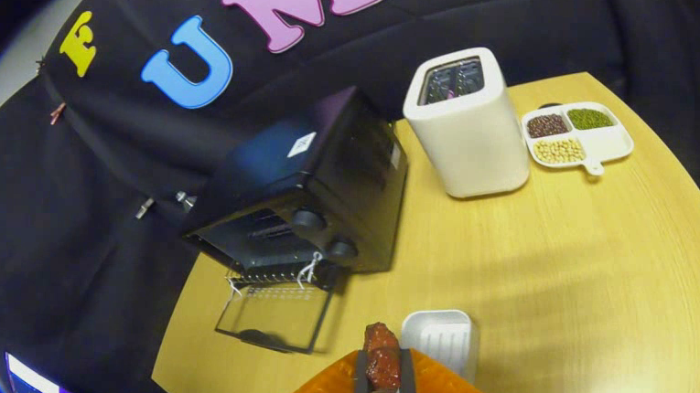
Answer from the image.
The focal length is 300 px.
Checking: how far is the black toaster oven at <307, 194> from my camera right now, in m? 0.289 m or so.
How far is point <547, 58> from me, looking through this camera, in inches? Roughly 22.1 in.
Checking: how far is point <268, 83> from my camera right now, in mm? 777 mm, roughly.
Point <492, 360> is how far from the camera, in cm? The camera is 22.3 cm from point <492, 360>.
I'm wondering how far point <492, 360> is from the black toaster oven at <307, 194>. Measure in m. Looks like 0.262 m.
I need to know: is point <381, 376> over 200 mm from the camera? No
